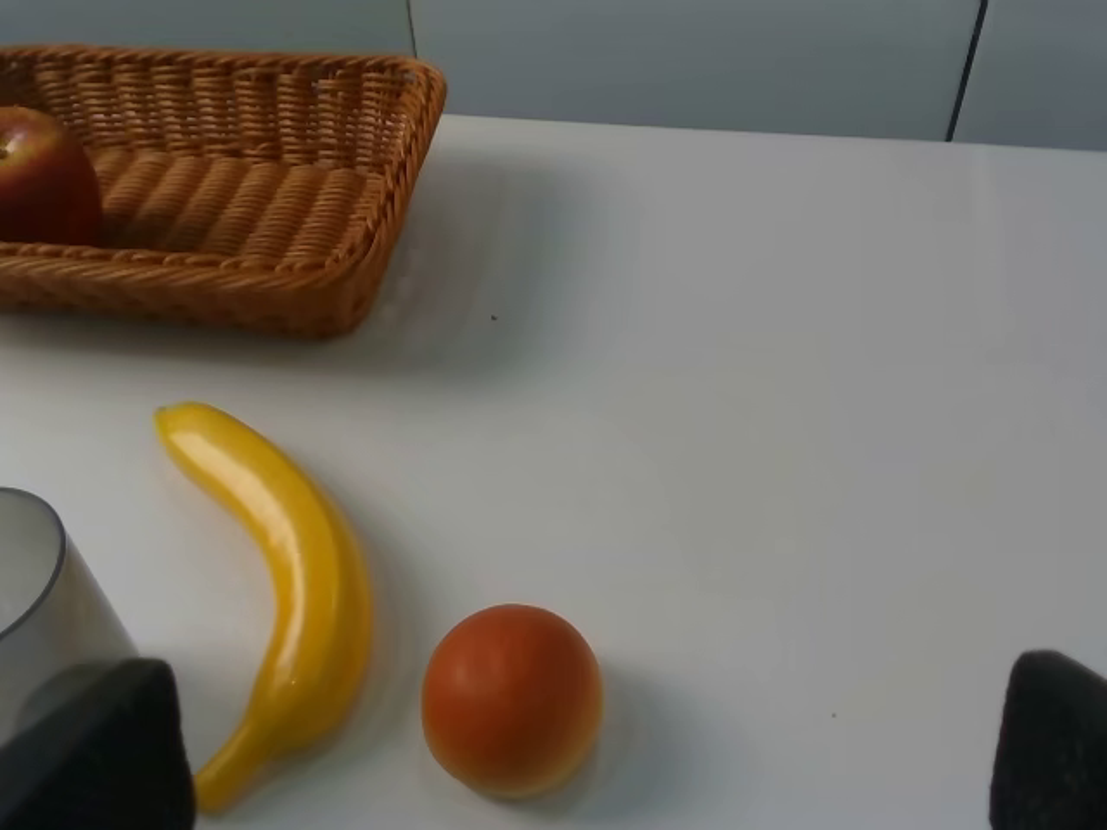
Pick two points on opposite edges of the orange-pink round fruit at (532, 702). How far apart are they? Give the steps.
Physical span ≈ 5.9 cm
Opposite edges: (422, 702), (601, 702)
Span in pixels = 601 - 422 = 179 px
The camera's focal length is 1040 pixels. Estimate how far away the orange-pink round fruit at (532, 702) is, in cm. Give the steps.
Distance = focal length × physical span / span in pixels = 1040 × 5.9 / 179 = 34.3 cm
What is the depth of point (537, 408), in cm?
49.8
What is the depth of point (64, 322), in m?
0.55
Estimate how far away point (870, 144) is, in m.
0.63
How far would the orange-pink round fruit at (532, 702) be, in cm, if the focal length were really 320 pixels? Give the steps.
Distance = focal length × physical span / span in pixels = 320 × 5.9 / 179 = 10.5 cm
